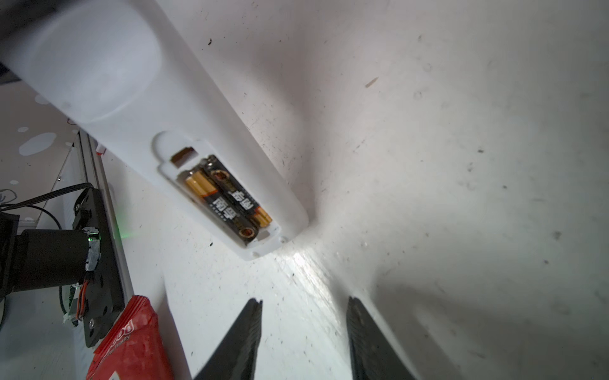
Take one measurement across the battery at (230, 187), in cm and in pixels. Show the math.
Physical size: about 4.5 cm
Edges: (205, 159), (266, 226)
Size in pixels = sqrt((266 - 205)^2 + (226 - 159)^2) = 91 px
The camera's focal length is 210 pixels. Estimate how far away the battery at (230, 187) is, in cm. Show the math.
Depth = focal length * physical size / size in pixels = 210 * 4.5 / 91 = 10.4 cm
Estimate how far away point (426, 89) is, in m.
0.111
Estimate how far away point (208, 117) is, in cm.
7.9
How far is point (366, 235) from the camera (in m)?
0.116
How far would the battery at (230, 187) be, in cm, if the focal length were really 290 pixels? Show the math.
Depth = focal length * physical size / size in pixels = 290 * 4.5 / 91 = 14.3 cm
